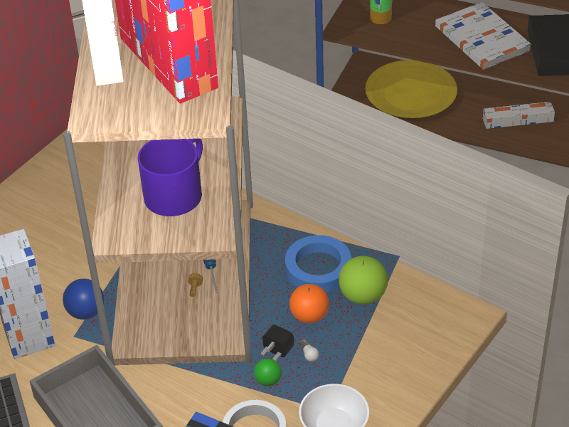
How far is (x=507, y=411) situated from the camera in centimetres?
262.7

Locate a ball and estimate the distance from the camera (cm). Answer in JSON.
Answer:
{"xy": [267, 372], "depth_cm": 206.9}

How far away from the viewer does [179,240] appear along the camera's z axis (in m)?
1.979

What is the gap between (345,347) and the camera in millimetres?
2148

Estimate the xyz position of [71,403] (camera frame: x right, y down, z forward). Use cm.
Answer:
(-32.8, 29.3, 208.3)

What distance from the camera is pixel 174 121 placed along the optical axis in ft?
5.942

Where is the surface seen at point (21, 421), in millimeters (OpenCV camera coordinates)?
(-397, 314, 2044)

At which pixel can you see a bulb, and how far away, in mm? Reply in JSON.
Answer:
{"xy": [309, 351], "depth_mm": 2117}

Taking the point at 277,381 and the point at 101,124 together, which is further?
the point at 277,381

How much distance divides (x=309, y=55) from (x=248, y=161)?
1.818 meters

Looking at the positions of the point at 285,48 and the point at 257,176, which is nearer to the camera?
the point at 257,176

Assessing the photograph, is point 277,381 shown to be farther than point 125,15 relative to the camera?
Yes

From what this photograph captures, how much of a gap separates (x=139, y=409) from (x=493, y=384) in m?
0.834

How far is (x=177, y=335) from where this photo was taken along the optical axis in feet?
7.076

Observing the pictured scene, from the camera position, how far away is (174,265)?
226.8 centimetres

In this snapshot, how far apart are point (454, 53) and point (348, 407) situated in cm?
178.0

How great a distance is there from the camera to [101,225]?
79.06 inches

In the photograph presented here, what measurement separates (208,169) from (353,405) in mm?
423

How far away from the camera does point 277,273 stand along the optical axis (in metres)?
2.269
